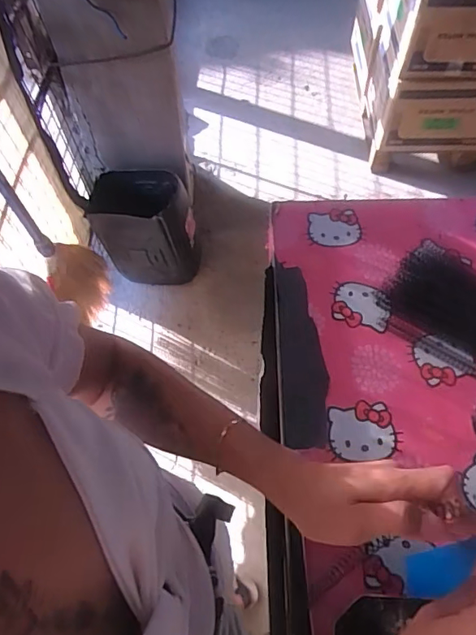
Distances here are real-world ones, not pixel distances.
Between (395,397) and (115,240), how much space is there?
1201 mm

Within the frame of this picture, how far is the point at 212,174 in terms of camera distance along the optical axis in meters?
2.082

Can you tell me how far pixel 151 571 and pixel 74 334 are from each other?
0.180m

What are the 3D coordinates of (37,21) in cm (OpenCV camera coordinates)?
(-51.0, -75.4, 124.5)

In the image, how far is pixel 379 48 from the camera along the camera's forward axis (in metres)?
1.923

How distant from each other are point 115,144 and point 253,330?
2.451 feet

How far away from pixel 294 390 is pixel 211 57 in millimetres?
2319

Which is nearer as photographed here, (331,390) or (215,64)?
(331,390)

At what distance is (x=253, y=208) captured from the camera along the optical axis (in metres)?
1.804

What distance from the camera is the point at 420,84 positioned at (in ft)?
5.628

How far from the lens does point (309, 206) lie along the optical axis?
777 millimetres

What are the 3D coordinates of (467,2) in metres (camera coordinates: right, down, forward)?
(0.709, -0.973, 1.508)

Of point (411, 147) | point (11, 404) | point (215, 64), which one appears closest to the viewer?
point (11, 404)

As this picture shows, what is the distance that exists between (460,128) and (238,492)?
5.138ft

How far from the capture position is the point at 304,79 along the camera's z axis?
2377 millimetres

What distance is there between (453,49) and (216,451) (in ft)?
5.604

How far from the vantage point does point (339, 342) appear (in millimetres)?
648

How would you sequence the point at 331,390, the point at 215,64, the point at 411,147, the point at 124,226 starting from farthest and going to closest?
the point at 215,64 → the point at 411,147 → the point at 124,226 → the point at 331,390

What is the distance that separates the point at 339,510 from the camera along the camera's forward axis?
0.333 m

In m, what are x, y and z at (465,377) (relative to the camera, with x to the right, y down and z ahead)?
(0.289, 0.076, 0.622)

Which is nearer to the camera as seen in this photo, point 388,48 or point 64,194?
point 64,194

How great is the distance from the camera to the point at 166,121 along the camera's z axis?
149.1 cm
